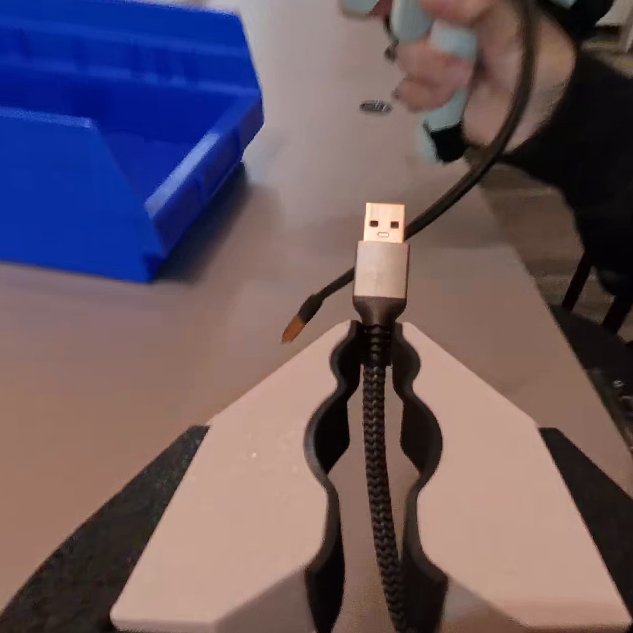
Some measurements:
- closer to camera: the point at (x=367, y=378) or the point at (x=492, y=607)?
(A) the point at (x=492, y=607) (B) the point at (x=367, y=378)
- (A)
- Please compute the straight-line distance between the point at (x=184, y=75) and the point at (x=492, y=607).
(A) 77.2 inches (B) 38.0 inches (C) 18.7 inches (D) 9.2 inches
- (C)
- Depth-wise, how much farther is the point at (x=588, y=128) than the point at (x=49, y=434)?
(A) 2.0 inches (B) 3.7 inches
- (A)
